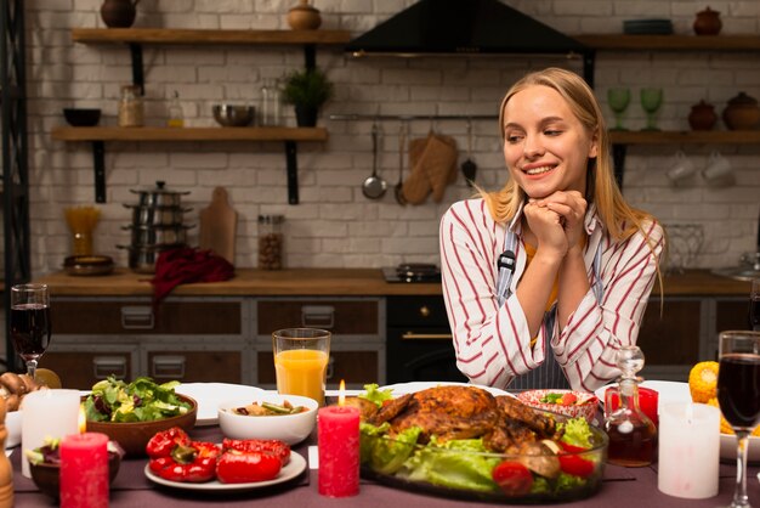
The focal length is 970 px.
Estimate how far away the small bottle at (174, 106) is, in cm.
449.6
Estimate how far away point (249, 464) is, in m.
1.428
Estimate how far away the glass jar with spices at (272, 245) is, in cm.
453.1
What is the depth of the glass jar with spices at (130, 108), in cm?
436.7
